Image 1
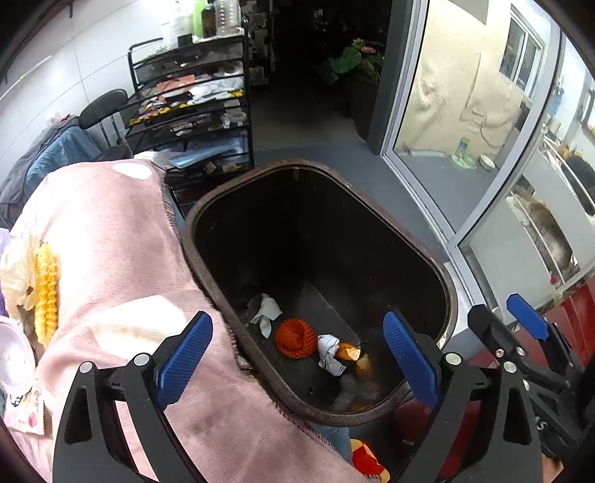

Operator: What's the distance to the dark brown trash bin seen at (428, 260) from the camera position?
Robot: 22.3 centimeters
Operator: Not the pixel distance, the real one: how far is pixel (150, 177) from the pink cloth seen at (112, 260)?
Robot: 20.2 centimeters
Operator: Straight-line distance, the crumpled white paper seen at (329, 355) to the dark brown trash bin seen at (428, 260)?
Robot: 26.2 centimeters
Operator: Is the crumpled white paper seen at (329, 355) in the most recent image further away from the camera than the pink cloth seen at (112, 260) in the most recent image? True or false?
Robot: true
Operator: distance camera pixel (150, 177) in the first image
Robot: 28.9 centimeters
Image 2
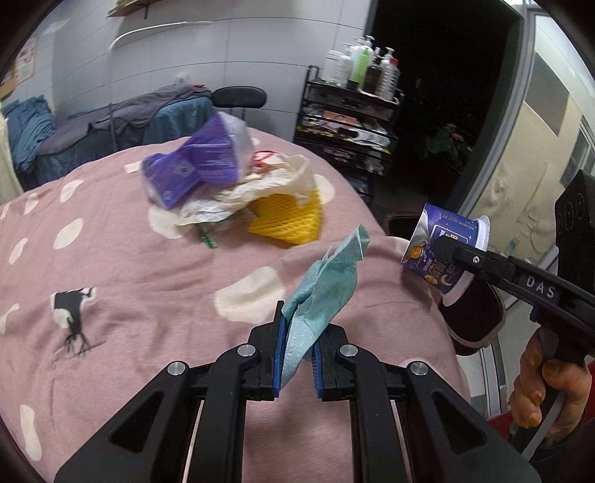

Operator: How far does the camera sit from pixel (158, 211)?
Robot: 25.9 centimeters
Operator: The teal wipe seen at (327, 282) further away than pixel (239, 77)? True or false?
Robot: false
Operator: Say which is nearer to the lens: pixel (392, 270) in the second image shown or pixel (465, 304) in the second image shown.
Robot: pixel (392, 270) in the second image shown
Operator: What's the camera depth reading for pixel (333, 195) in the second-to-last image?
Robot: 30.2 centimeters
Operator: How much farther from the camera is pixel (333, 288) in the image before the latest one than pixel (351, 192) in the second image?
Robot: 12.4 centimeters
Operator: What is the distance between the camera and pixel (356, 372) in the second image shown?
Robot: 6.6 centimeters
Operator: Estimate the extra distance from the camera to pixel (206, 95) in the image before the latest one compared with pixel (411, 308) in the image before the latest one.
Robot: 16.3 centimeters
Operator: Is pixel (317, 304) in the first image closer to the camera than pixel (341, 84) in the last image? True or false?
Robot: true
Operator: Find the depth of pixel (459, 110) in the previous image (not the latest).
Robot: 113.6 centimeters
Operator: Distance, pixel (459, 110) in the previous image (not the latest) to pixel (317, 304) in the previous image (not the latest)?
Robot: 174.3 centimeters
